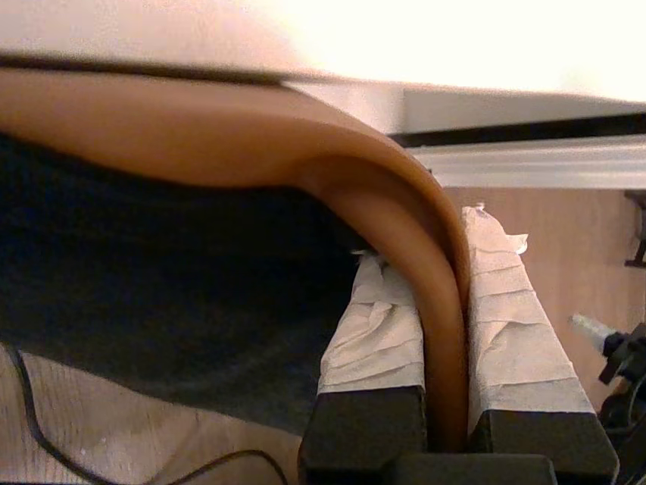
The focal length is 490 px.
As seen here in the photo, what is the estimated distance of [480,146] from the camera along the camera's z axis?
739 mm

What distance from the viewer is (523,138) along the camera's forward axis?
0.673 m

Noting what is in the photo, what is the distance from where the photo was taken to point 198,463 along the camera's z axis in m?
0.739

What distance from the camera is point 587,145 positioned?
1.943 feet

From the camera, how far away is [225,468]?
2.513ft

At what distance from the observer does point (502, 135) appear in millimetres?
699

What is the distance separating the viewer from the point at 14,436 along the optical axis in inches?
23.75
